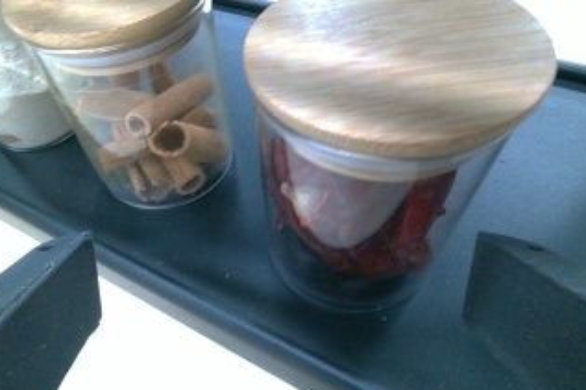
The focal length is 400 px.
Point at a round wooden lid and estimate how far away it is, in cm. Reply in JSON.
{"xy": [407, 78], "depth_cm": 8.5}
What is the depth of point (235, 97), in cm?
22.0
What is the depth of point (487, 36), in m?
0.091
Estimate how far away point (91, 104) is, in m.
0.135
